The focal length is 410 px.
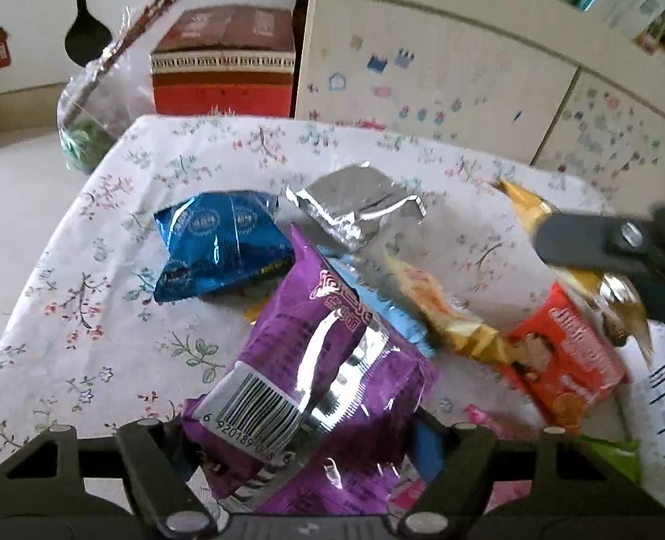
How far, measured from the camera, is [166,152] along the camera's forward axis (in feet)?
1.10

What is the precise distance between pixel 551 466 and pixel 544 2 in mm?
384

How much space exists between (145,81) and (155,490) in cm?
80.3

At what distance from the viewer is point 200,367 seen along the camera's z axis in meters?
0.21

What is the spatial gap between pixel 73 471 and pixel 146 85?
79.5cm

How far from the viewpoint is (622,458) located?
0.651ft

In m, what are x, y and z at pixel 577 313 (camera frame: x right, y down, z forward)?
(0.175, 0.027, 0.250)

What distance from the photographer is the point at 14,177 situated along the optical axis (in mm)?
686

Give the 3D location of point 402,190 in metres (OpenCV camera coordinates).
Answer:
(0.052, -0.059, 0.295)

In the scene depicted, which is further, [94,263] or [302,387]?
[94,263]

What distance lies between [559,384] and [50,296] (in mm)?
333

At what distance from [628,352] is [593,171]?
0.27m

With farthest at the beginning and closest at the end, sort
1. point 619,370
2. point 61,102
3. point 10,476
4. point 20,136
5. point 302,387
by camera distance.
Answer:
point 20,136 → point 61,102 → point 619,370 → point 302,387 → point 10,476

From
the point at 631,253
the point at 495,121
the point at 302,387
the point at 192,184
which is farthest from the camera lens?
the point at 495,121

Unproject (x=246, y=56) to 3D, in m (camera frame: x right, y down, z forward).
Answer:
(-0.112, -0.298, 0.496)

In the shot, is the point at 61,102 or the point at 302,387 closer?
the point at 302,387

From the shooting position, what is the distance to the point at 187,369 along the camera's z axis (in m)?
0.21

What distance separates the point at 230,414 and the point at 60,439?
0.154ft

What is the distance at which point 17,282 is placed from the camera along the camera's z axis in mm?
532

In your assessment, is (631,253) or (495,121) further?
(495,121)

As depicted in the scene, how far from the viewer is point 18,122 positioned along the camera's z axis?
78.9 centimetres

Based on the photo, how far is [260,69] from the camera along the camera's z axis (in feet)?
1.68

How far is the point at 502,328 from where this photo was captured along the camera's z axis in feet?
0.86
